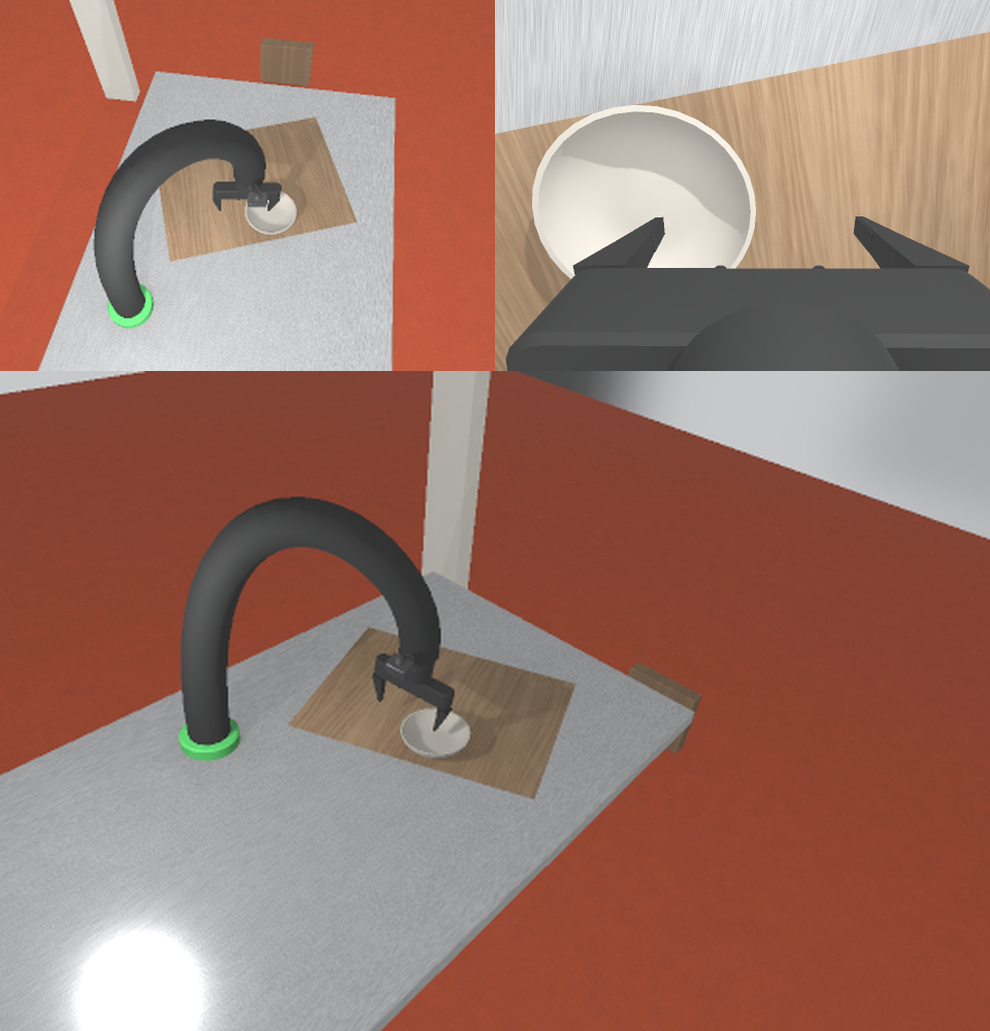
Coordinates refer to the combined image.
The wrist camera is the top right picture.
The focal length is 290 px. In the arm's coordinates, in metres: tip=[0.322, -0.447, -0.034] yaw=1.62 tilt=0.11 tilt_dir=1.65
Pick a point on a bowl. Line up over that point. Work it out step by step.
Bowl: at (640, 184)
Going straight down, the gripper lands at: (751, 205)
Gap right in the picture ≈ -0.067 m
Gap up in the picture ≈ 0.017 m
Picture right, in the arm's axes = (cos(yaw), sin(yaw)) = (cos(1.62), sin(1.62)) = (-0.049, 0.999)
Picture up, in the arm's axes = (-sin(yaw), cos(yaw)) = (-0.999, -0.049)
Move = gap right × picture right + gap up × picture up = -0.067 × (-0.049, 0.999) + 0.017 × (-0.999, -0.049) = (-0.014, -0.068) m
Target = tip + move = (0.322, -0.447) + (-0.014, -0.068) = (0.308, -0.515) m
Length of the move = √((-0.014)² + (-0.068)²) = 0.069 m
Lined up to begin with (within 0.02 m)? 0.069 ≥ 0.02, so no
